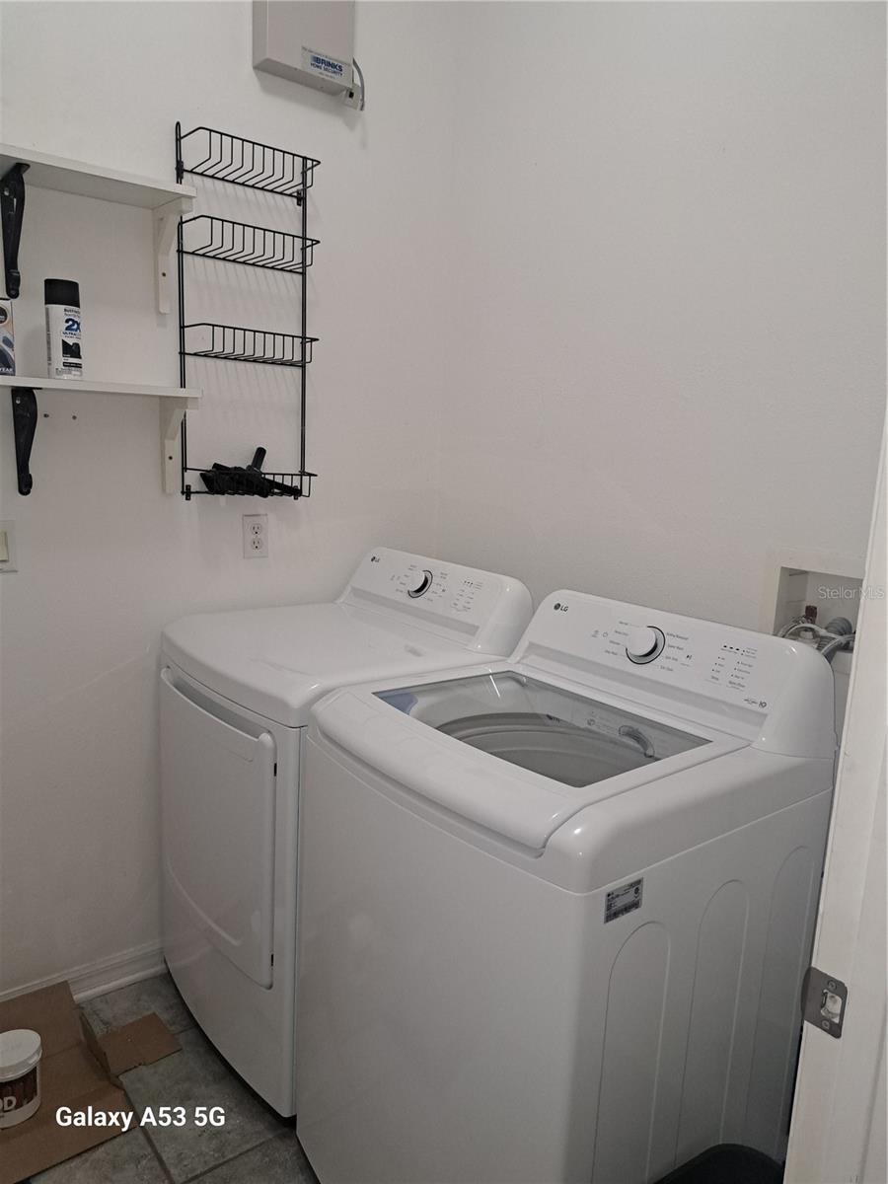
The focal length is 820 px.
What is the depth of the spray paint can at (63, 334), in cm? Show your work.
Edges: (61, 279), (66, 378)
Actual span ≈ 21.0 cm
Apparent span = √((66 − 61)² + (378 − 279)²) = 99 px
Depth = focal length × actual span / apparent span = 820 × 21.0 / 99 = 173.9 cm
